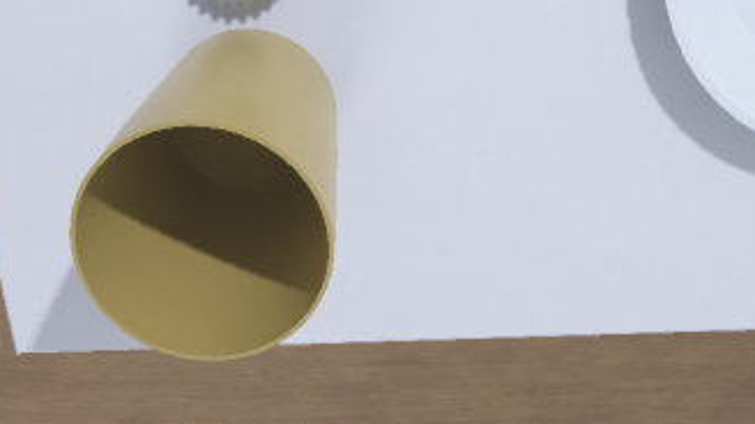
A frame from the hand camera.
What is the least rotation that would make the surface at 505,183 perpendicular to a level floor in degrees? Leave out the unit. 90
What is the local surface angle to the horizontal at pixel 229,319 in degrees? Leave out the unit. 89
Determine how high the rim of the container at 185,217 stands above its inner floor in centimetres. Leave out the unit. 12.8
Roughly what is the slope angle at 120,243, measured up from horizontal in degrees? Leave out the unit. 89
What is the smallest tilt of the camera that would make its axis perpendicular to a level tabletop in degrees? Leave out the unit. 24
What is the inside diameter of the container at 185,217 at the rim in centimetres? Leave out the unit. 8.1
